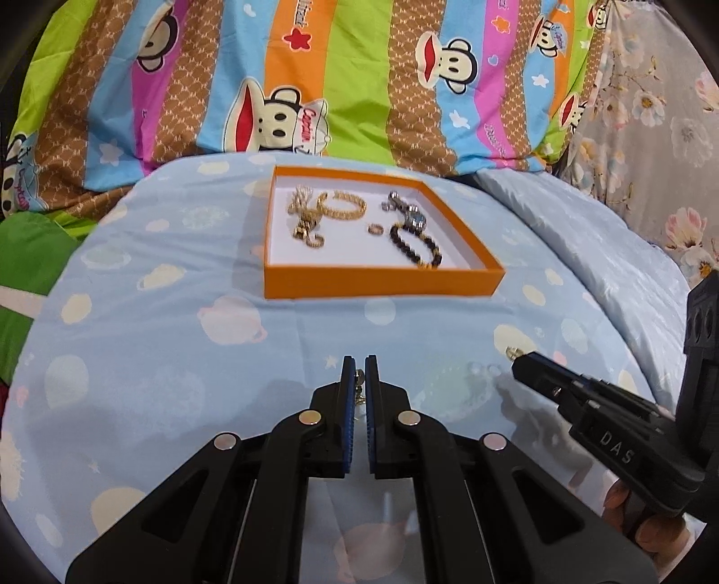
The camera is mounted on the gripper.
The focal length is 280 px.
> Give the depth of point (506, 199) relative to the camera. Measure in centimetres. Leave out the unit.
48.3
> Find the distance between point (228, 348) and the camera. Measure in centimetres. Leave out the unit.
15.7
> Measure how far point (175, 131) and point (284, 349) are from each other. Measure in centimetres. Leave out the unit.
52.0
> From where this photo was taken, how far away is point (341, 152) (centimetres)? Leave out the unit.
50.9
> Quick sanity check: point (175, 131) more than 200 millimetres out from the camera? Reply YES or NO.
YES
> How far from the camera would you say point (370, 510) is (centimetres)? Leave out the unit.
10.6
